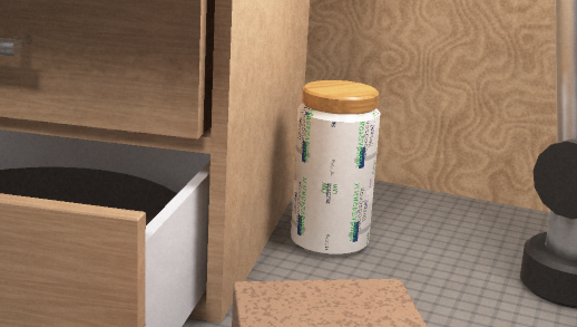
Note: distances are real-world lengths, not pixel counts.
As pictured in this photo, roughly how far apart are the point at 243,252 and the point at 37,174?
0.248 metres

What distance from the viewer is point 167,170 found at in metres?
0.766

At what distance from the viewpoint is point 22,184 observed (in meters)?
0.750

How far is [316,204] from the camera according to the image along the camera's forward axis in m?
0.685

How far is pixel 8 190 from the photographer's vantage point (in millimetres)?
741

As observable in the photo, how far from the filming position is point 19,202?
0.456m

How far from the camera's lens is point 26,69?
0.545 meters

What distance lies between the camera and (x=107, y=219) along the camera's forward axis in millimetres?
446

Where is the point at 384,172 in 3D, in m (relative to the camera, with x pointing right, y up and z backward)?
(0.125, -0.012, -1.032)

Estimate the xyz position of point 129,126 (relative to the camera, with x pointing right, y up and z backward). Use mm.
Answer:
(-108, 25, -543)

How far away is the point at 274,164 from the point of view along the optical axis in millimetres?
720

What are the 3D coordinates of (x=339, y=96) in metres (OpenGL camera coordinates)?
(0.042, 0.055, -0.656)

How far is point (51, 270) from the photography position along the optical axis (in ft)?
1.519
